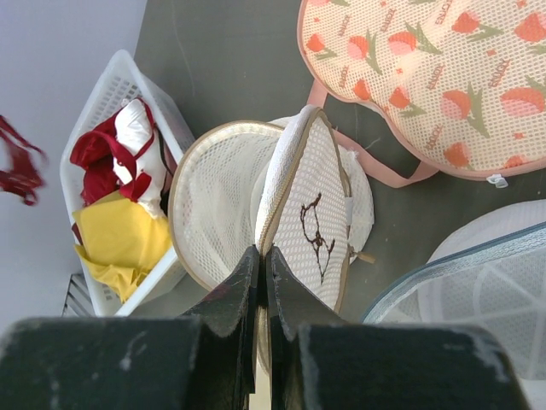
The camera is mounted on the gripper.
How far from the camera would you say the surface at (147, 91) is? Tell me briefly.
Its depth is about 443 millimeters.

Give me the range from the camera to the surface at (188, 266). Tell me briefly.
Approximately 294 millimeters.

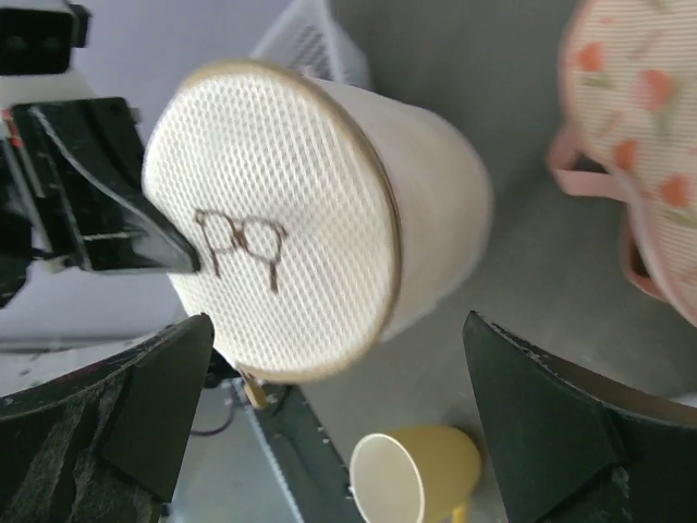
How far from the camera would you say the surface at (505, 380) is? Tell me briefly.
Its depth is about 113 millimeters.

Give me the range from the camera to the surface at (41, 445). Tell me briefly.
Approximately 65 millimeters.

